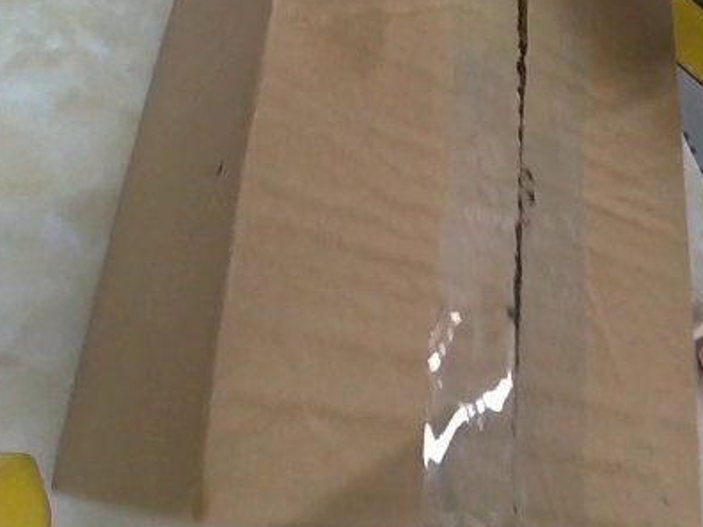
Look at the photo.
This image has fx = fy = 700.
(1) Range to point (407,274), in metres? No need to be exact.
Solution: approximately 0.15m
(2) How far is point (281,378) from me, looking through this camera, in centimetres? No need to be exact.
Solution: approximately 13cm
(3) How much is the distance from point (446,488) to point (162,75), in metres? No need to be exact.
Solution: approximately 0.20m
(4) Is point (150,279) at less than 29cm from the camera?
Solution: yes
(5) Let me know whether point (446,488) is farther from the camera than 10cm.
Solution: yes
